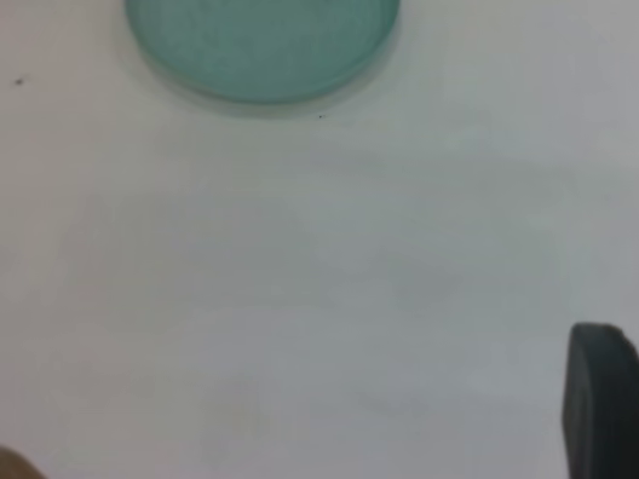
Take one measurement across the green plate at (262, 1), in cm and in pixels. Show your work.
True size ≈ 20.7 cm
Edge pixels: (126, 1), (398, 1)
Size in the image = 398 − 126 = 272 px
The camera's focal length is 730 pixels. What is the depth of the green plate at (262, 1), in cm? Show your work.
Depth = focal length × true size ÷ size in the image = 730 × 20.7 ÷ 272 = 55.6 cm
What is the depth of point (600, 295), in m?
0.465
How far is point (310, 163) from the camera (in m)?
0.505
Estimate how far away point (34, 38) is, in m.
0.548
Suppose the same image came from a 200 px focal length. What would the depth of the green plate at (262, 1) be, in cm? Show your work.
Depth = focal length × true size ÷ size in the image = 200 × 20.7 ÷ 272 = 15.2 cm
